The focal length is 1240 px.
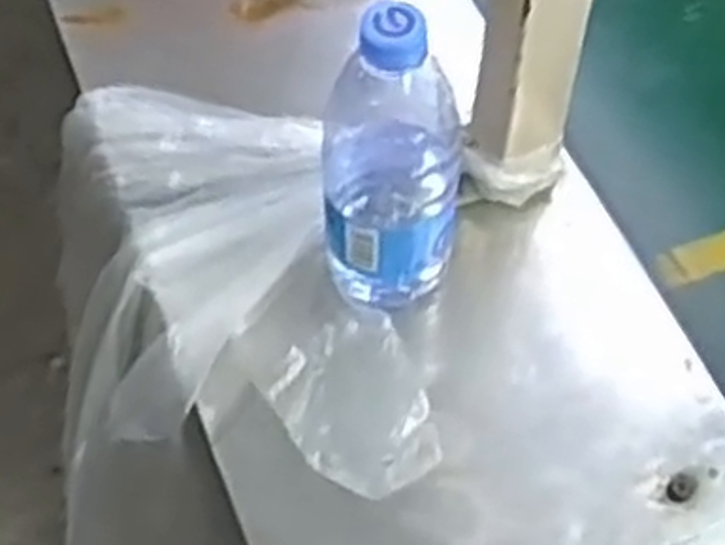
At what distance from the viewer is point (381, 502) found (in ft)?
2.164

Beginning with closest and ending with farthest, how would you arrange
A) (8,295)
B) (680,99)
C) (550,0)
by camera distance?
1. (550,0)
2. (680,99)
3. (8,295)

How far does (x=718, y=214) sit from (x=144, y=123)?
0.378m

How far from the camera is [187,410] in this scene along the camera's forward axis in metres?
0.668

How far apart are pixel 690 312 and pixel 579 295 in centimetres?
9.2

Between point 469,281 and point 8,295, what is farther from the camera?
point 8,295

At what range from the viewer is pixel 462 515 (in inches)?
25.89

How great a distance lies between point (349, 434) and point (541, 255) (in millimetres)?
170

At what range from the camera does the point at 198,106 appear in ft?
2.617

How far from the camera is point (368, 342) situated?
70.9 centimetres

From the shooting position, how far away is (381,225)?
666mm

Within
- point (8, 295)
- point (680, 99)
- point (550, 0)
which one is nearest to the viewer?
point (550, 0)

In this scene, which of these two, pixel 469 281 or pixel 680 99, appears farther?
pixel 680 99

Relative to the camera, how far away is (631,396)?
0.704 m

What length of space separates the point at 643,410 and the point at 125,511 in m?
0.337

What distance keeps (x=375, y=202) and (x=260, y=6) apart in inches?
10.20

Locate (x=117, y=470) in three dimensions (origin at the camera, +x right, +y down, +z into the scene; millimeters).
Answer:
(-158, 127, 795)

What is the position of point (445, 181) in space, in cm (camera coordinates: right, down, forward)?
(4.3, -4.7, 65.3)

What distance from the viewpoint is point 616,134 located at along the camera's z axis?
872 millimetres

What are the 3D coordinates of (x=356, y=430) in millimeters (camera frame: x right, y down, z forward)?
(-3, 86, 678)

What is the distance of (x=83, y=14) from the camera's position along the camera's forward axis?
85.0 centimetres

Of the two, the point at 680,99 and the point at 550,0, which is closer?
the point at 550,0

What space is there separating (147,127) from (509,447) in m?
0.306
